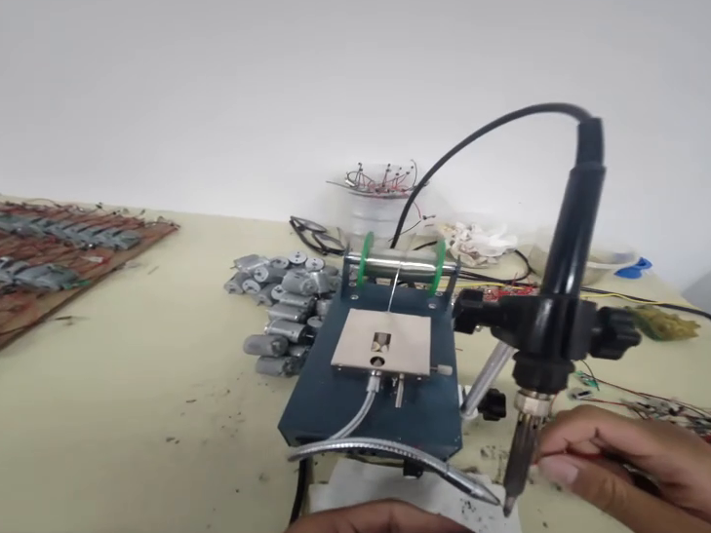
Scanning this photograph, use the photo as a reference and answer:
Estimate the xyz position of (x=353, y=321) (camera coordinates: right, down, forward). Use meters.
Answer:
(-0.001, 0.055, 0.235)

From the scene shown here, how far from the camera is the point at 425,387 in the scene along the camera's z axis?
8.00 inches

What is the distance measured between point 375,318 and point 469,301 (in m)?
0.10

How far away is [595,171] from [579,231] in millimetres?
34

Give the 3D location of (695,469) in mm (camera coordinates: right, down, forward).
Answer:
(145, 116, 114)

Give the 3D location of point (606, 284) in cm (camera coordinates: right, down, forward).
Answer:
(36.4, 3.4, 43.0)

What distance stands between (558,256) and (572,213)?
2.4 centimetres

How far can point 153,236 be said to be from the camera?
0.51 m

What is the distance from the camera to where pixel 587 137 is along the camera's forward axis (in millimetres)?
130

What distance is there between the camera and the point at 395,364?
198mm

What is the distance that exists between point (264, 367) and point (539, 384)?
9.04 inches

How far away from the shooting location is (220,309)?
38.0cm

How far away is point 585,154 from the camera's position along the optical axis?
0.421 feet

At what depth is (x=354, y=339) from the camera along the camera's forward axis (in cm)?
22.0

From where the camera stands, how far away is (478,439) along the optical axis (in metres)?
0.23

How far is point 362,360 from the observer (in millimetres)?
203
